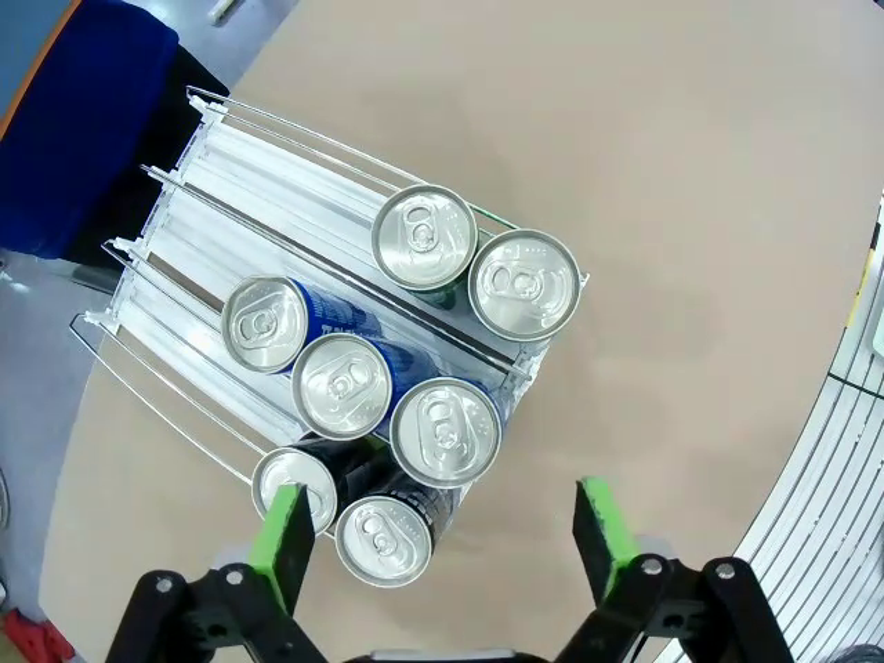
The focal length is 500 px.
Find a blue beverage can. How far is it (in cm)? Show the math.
Pixel: (351, 379)
Opposite edges: (320, 337), (389, 415)
Apparent size = √((389 - 320)² + (415 - 337)²) = 104 px
True size ≈ 5.1 cm
Depth = focal length × true size / apparent size = 500 × 5.1 / 104 = 24.5 cm
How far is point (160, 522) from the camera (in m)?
0.402
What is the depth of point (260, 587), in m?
0.092
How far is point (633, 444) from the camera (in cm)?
34.7
